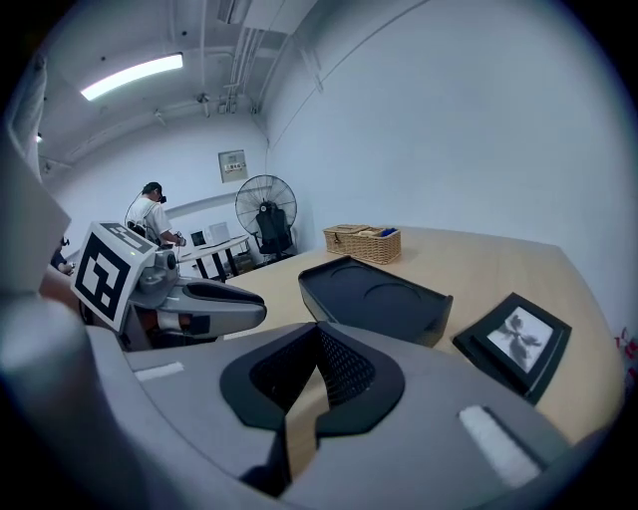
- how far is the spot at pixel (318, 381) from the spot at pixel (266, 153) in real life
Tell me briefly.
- Approximately 318.8 centimetres.
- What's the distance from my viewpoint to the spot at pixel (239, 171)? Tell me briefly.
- 229.8 centimetres or so.
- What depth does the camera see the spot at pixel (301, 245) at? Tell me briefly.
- The spot at pixel (301, 245) sits about 238.2 centimetres away.
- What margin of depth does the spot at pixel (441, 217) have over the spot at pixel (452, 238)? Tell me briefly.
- It's 13.7 centimetres farther away.
